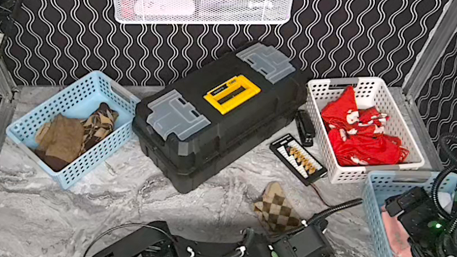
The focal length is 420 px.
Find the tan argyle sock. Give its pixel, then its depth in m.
(101, 123), 1.060 m
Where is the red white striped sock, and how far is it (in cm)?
(360, 148), 100.1 cm
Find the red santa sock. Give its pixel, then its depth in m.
(343, 124), 1.034 m
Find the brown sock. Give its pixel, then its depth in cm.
(58, 141), 100.5 cm
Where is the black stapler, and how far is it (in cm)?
(304, 126), 110.2 cm
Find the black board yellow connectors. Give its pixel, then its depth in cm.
(289, 150), 106.4 cm
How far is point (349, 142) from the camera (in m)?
0.992
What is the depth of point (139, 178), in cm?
104.7
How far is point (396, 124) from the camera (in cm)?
107.8
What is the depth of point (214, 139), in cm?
90.9
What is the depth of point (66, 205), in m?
0.991
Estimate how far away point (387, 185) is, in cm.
97.8
